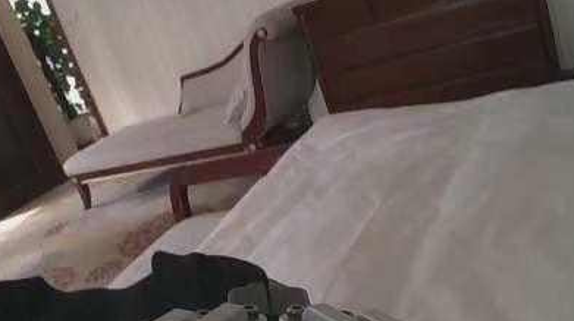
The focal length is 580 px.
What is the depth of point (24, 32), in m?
5.075
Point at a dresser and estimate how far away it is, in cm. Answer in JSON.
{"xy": [447, 22], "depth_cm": 271.0}
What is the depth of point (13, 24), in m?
4.993
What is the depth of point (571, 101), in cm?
114.2
